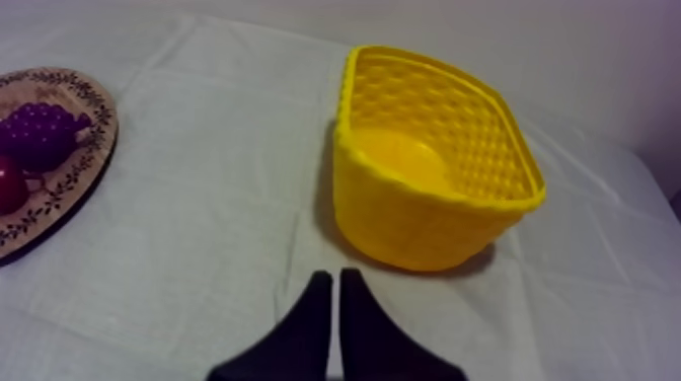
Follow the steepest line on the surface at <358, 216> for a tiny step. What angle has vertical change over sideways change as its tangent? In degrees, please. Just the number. 79
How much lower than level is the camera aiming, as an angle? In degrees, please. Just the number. 44
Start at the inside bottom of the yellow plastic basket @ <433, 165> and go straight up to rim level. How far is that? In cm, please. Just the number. 10.5
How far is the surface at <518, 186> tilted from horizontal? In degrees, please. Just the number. 80
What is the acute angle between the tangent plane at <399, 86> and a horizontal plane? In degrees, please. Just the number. 82
